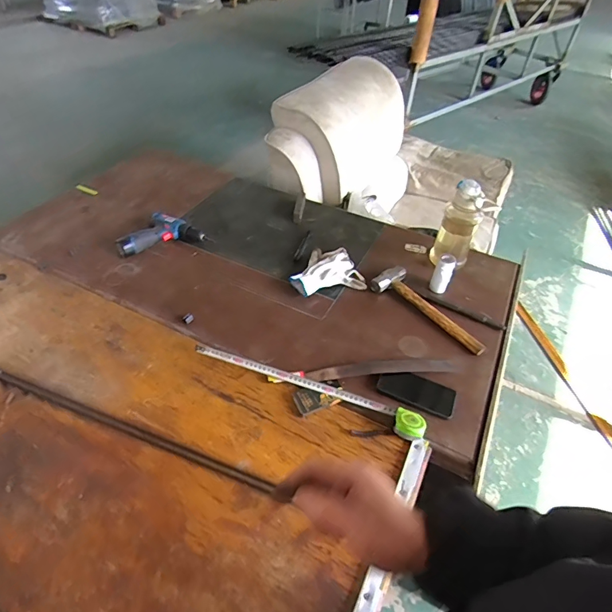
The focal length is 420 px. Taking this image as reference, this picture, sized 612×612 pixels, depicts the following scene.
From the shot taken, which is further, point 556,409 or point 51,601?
point 556,409

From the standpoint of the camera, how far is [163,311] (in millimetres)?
1020

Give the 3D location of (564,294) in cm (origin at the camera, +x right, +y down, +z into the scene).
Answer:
(140.2, -6.4, 230.1)

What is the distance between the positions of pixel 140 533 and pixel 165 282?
0.60m

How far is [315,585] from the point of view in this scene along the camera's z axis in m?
0.64

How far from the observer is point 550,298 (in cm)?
226.9

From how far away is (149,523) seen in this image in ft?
2.26

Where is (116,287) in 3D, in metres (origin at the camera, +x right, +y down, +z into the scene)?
(-0.477, -0.047, 1.066)

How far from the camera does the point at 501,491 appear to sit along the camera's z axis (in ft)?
4.91

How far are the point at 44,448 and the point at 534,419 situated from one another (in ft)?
5.68

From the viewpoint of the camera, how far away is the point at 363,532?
359mm

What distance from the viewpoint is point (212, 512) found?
0.70 meters

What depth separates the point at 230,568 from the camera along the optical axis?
65.0 cm

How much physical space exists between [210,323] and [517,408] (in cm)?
140.4

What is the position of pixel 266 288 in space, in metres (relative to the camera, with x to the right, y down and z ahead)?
(-0.103, -0.045, 1.098)

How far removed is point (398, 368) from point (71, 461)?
25.50 inches

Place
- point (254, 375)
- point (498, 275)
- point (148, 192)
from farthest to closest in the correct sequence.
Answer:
point (148, 192) → point (498, 275) → point (254, 375)

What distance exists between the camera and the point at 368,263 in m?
1.31

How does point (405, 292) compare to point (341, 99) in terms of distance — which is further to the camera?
point (341, 99)

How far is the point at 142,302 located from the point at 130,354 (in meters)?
0.16

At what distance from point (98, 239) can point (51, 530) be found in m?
0.76

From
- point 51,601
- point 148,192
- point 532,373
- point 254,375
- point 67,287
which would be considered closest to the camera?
point 51,601

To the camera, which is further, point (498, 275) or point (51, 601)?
point (498, 275)
